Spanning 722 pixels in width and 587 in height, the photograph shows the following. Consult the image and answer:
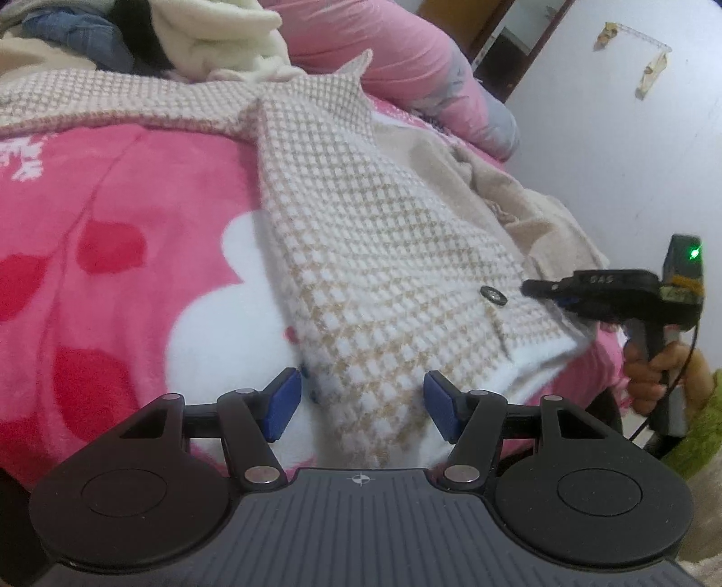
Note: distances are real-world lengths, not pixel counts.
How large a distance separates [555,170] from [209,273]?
1.98 m

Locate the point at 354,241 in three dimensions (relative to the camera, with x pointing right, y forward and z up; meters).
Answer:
(-0.006, 0.225, 0.037)

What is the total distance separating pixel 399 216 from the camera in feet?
0.91

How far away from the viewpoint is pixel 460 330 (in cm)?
20.8

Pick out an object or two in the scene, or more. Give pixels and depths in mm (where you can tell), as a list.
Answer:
- pink blanket (113,252): 147 mm
- checked jacket (384,252): 243 mm
- dark button (494,295)

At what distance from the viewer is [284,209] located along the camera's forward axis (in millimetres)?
212

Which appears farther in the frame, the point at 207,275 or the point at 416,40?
the point at 416,40

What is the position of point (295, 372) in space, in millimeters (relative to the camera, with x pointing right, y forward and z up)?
(-27, 131, -30)

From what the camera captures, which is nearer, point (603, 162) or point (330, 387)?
point (330, 387)

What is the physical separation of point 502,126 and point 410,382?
1231 mm

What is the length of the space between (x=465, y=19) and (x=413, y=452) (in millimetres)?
3066

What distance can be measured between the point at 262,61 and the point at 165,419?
0.54 meters

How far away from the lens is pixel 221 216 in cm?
21.1

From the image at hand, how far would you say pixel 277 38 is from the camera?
460mm

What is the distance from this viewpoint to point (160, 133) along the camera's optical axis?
0.25 meters

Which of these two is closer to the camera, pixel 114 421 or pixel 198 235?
pixel 114 421

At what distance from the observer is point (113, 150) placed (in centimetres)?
20.1

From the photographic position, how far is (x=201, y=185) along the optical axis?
0.741 feet
